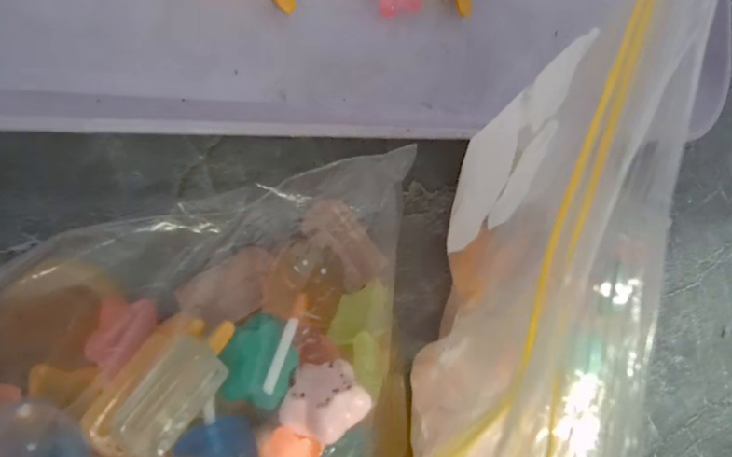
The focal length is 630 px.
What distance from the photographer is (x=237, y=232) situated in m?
0.172

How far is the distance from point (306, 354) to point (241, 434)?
26mm

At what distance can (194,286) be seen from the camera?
16.7 centimetres

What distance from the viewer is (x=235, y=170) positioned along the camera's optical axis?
17.5 cm

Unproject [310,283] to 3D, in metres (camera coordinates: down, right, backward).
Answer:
(0.014, -0.014, -0.174)

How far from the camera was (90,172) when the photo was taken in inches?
6.21

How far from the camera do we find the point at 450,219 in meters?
0.204

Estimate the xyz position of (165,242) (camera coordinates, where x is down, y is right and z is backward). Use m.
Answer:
(0.004, -0.050, -0.164)

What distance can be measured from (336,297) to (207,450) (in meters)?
0.051

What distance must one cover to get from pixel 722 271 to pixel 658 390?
6.6cm

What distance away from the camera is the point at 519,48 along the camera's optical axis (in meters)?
0.220

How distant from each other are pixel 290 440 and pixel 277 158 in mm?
72

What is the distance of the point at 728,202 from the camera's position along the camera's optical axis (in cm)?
29.0

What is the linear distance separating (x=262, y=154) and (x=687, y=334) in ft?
0.690

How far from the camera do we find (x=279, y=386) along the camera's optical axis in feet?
0.533

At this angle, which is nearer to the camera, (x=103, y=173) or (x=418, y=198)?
(x=103, y=173)

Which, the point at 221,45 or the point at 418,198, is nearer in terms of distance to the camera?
the point at 221,45

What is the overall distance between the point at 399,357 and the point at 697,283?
16.5cm

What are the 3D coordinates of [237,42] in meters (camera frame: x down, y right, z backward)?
(-0.045, -0.033, -0.172)

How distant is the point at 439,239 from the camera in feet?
0.672
